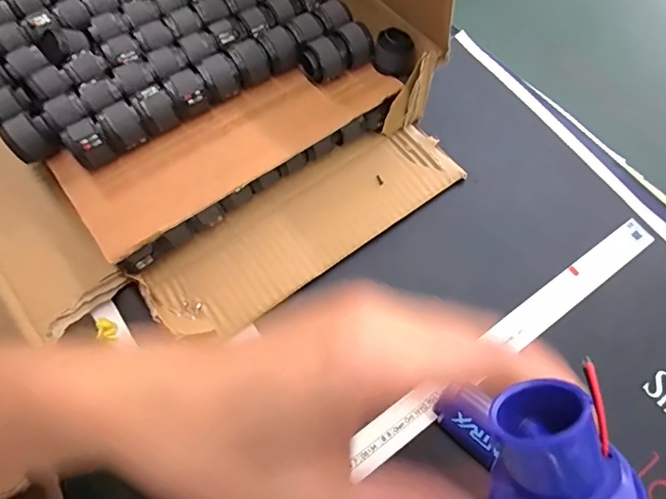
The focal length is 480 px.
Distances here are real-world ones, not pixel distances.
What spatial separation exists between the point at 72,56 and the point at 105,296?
174 mm

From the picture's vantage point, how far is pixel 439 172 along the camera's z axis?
1.226 feet

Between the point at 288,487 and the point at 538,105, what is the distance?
373 millimetres

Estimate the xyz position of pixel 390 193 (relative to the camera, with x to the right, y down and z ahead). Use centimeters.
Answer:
(4.5, -4.3, 36.6)

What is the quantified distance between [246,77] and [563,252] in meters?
0.27

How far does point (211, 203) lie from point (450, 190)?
0.18 m

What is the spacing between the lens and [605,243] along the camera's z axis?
0.35 metres

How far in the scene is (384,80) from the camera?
37.0 centimetres

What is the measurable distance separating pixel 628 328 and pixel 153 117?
367 mm

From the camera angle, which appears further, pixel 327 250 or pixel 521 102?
pixel 521 102

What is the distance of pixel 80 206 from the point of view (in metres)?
0.34

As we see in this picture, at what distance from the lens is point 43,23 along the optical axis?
1.230ft

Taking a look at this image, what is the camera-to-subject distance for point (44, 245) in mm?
364

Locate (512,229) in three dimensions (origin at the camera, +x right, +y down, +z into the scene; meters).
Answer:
(0.139, -0.016, 0.360)

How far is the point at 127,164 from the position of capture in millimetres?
349

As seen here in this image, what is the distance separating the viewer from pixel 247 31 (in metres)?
0.37

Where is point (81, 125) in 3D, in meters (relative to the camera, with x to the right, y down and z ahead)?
(-0.164, -0.082, 0.332)

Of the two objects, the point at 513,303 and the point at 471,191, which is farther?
the point at 471,191

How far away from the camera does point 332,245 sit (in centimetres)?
35.2

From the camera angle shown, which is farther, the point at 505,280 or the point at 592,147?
the point at 592,147

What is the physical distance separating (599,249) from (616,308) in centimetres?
4.7
